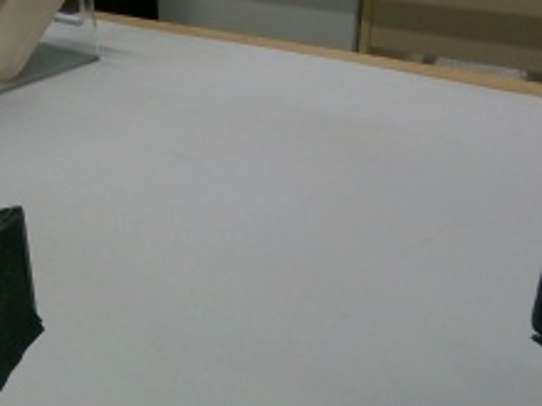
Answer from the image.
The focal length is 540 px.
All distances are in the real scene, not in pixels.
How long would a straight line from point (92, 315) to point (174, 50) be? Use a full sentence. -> Point (92, 315) and point (174, 50) sit about 14.0 inches from each other.
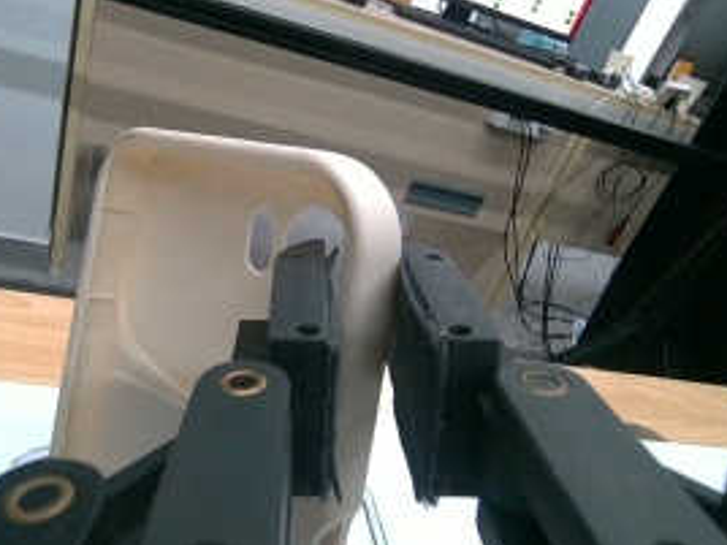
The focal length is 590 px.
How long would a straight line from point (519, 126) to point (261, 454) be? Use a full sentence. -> Point (519, 126) and point (261, 454) sit about 58.1 inches from each other.
